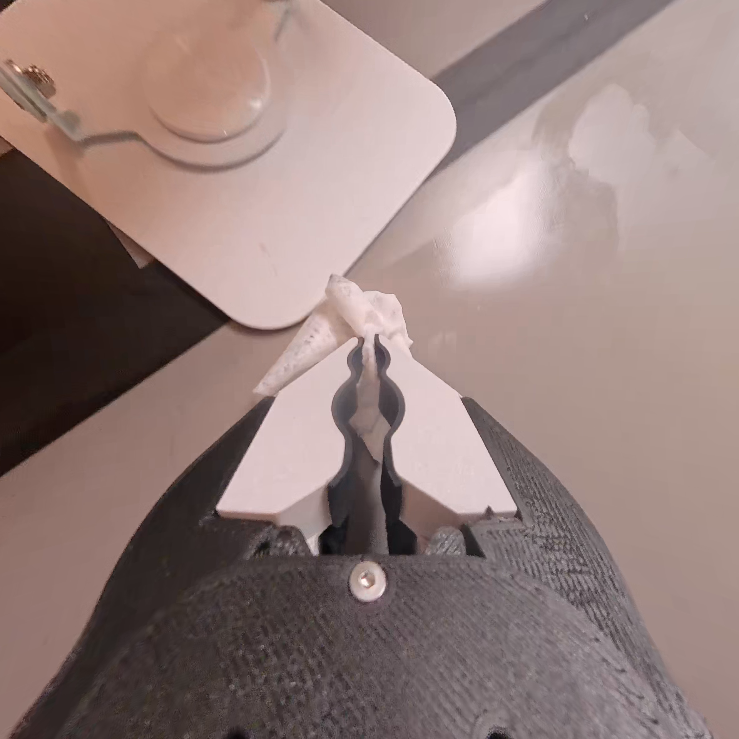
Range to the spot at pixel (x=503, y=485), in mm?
70 millimeters
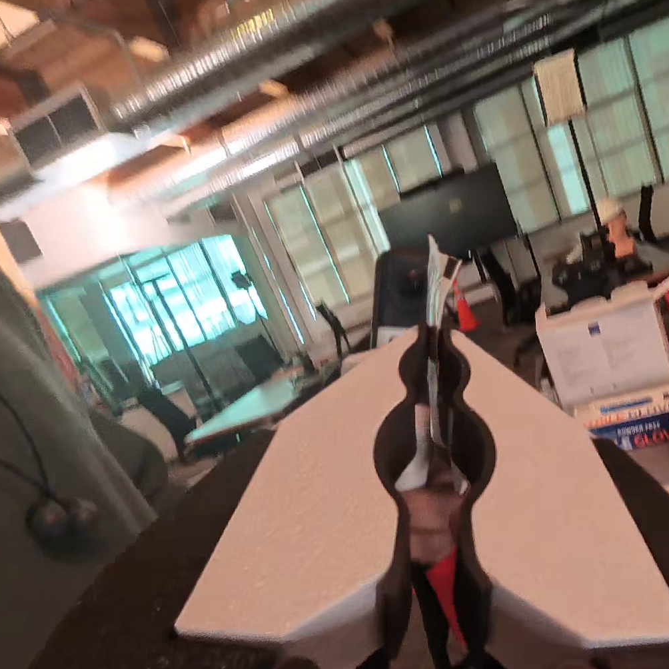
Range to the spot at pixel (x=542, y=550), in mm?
67 millimeters
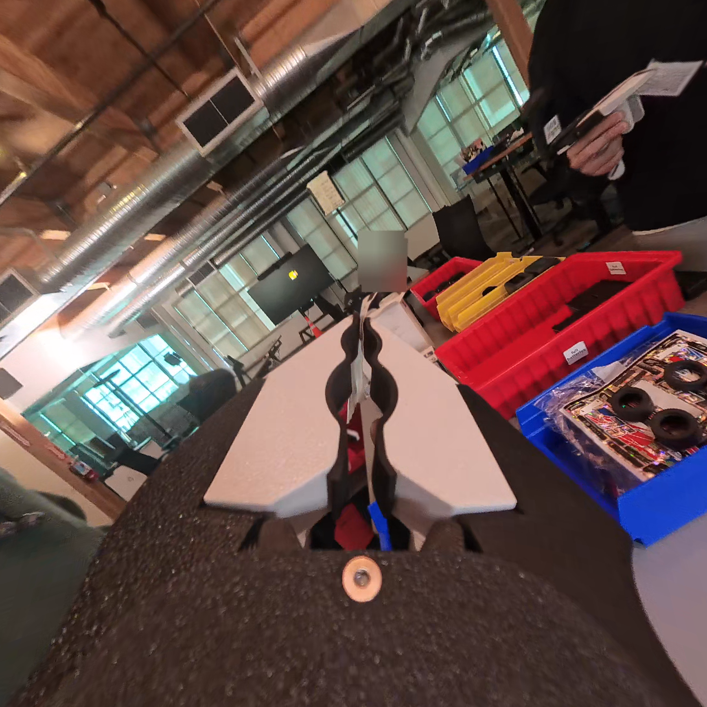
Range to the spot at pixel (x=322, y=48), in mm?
2767 millimeters
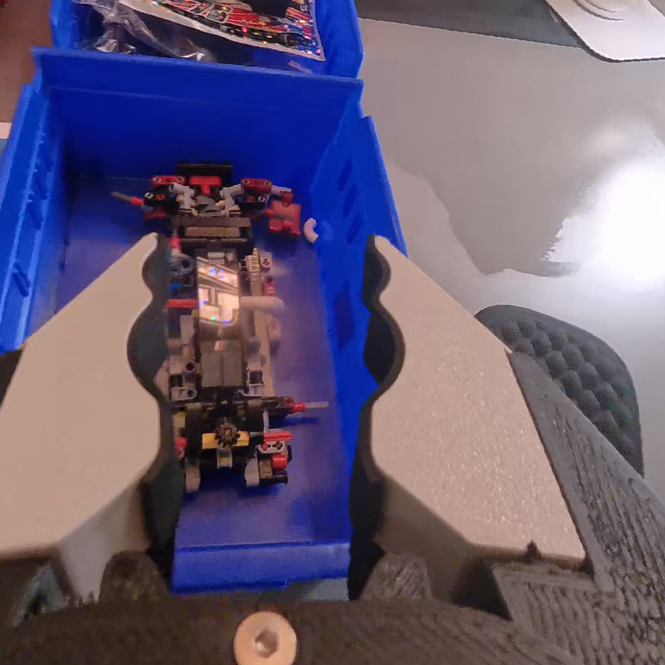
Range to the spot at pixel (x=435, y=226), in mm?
445 millimeters
